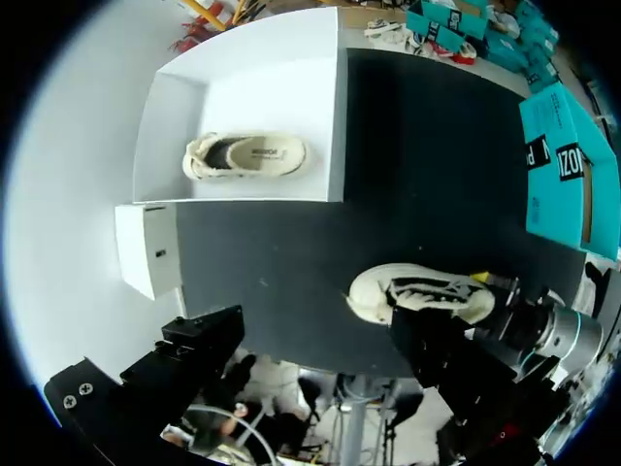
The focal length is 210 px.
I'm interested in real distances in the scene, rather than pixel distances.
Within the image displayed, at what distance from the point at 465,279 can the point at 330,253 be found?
24.6 centimetres

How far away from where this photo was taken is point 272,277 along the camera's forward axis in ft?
1.256

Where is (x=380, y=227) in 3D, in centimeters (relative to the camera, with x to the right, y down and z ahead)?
(10.5, -1.7, 32.2)

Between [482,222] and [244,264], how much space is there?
463 mm

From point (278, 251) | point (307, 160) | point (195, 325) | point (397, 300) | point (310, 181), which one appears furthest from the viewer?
point (278, 251)

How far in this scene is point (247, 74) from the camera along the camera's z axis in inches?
12.38

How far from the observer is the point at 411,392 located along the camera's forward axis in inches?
32.56

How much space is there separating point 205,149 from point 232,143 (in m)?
0.052

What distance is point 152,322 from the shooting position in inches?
39.98

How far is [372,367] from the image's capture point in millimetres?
372

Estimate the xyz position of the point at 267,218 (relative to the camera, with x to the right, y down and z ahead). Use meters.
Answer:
(-0.088, -0.035, 0.363)

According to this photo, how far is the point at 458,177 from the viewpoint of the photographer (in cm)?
27.4

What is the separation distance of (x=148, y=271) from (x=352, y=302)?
92.7 cm

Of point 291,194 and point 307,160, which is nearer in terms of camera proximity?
point 307,160

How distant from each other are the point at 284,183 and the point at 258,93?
0.202 metres

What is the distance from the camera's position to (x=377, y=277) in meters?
0.306

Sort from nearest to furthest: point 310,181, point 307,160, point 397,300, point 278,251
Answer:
point 397,300 < point 307,160 < point 310,181 < point 278,251

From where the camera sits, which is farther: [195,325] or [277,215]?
[277,215]

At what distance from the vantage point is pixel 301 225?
0.351 metres

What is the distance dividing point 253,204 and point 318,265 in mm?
163

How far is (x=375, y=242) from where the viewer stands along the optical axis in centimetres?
32.8

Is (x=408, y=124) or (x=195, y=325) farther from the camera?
(x=408, y=124)

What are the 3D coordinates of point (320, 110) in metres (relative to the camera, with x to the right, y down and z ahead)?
(0.008, -0.221, 0.304)
